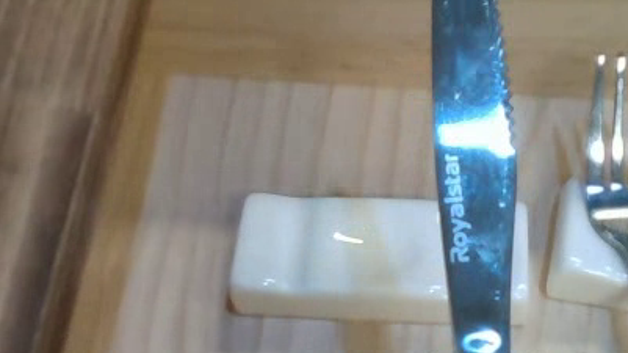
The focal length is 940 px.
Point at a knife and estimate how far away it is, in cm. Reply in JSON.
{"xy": [472, 96], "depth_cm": 17.2}
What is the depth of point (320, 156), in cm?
37.7
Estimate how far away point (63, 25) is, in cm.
27.6
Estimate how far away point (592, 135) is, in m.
0.332
